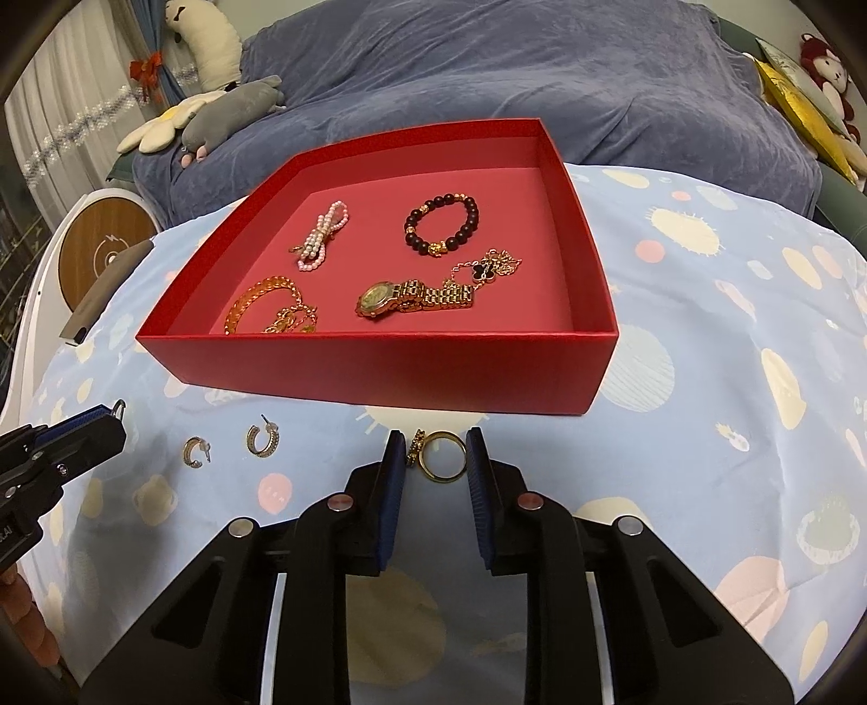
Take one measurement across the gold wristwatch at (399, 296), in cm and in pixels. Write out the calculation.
Actual size: about 6.2 cm
Edges: (358, 301), (473, 289)
Apparent size = sqrt((473 - 358)^2 + (301 - 289)^2) = 116 px
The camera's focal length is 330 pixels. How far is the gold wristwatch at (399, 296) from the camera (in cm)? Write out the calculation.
Distance from the camera = focal length * actual size / apparent size = 330 * 6.2 / 116 = 17.6 cm
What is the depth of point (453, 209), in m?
0.232
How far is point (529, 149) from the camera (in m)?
0.244
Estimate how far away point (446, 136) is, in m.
0.249
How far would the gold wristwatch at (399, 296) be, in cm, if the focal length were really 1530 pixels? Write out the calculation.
Distance from the camera = focal length * actual size / apparent size = 1530 * 6.2 / 116 = 81.8 cm
